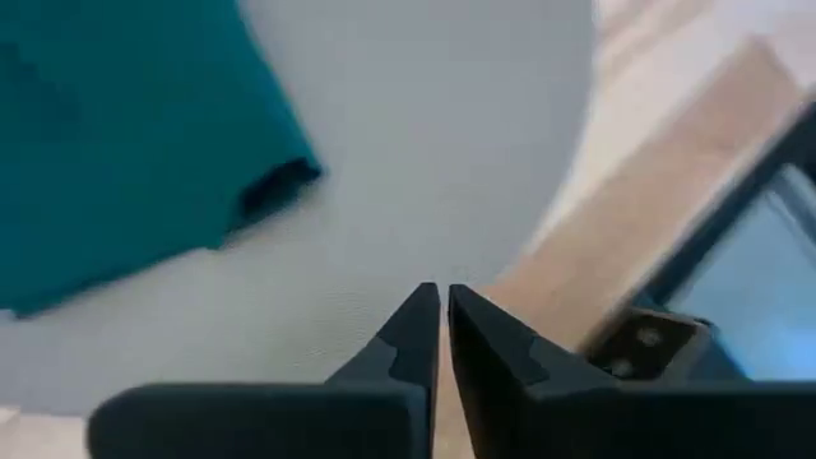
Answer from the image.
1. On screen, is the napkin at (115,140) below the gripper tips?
no
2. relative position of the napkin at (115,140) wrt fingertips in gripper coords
0.120 meters to the left, 0.036 meters up, 0.057 meters forward
